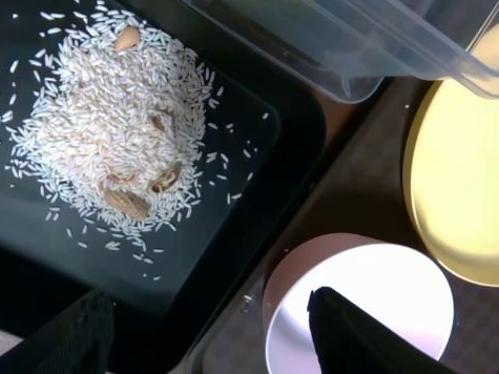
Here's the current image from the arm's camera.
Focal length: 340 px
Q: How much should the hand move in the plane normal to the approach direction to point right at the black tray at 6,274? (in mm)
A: Go 122 millimetres left and 67 millimetres down.
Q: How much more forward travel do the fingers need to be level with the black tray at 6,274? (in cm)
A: The black tray at 6,274 is 8.9 centimetres ahead.
